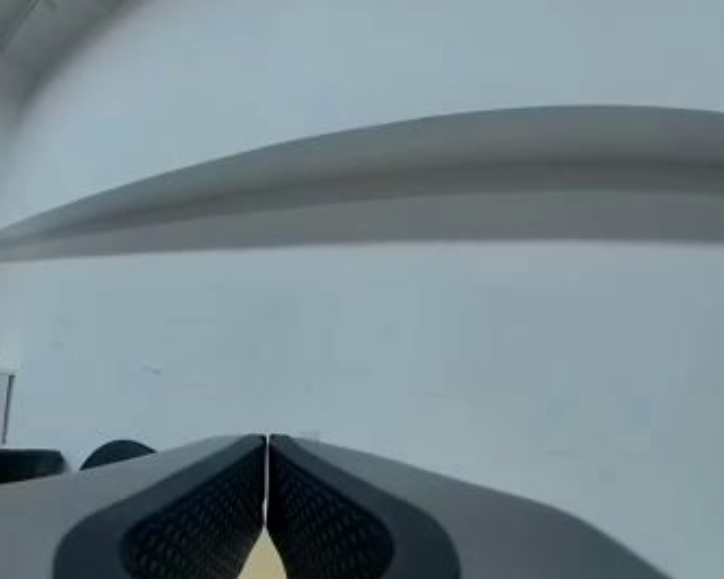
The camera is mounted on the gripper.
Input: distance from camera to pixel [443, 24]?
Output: 53.6 cm
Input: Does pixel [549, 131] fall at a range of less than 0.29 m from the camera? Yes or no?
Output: No
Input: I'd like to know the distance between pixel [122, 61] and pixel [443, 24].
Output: 129.5 cm
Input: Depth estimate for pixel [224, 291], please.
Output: 72.7 cm
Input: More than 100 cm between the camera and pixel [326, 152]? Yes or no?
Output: No
